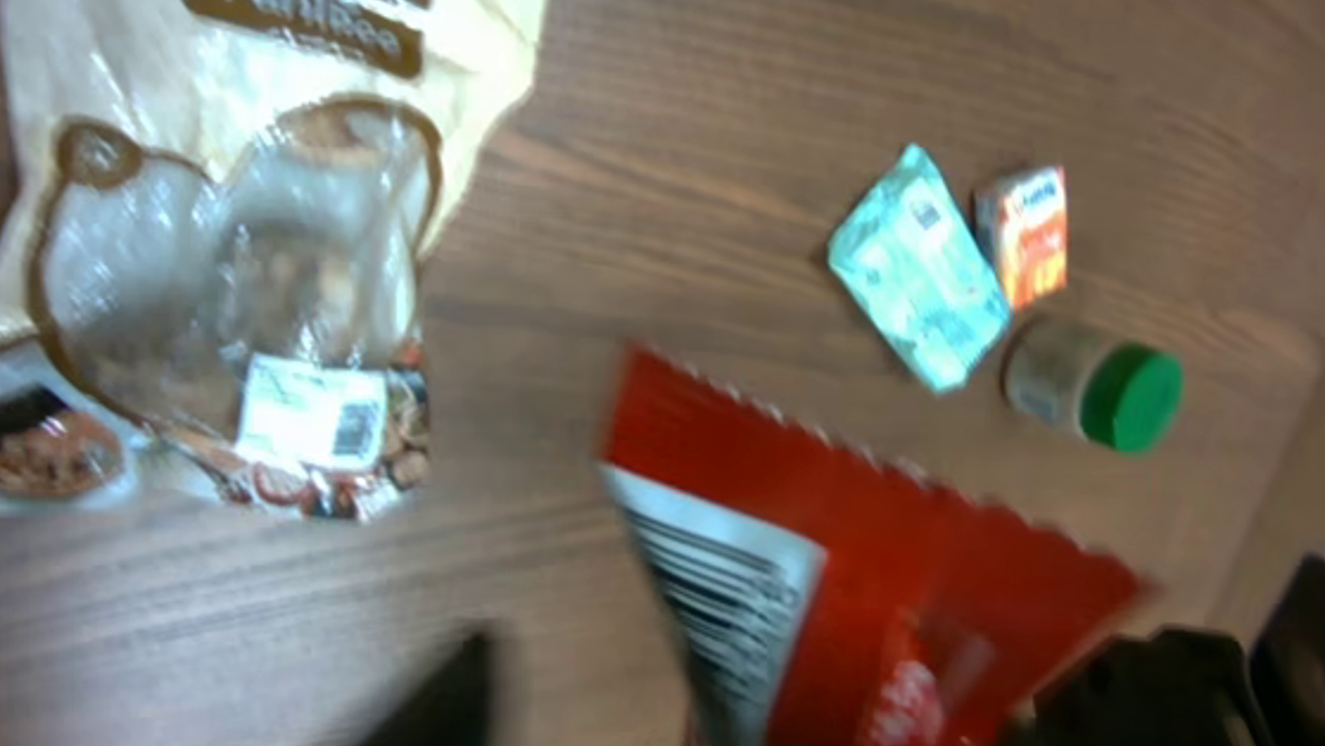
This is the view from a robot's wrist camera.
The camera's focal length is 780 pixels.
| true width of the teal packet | 0.073 metres |
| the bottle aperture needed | 0.064 metres |
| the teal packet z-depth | 0.412 metres |
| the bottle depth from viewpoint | 0.464 metres |
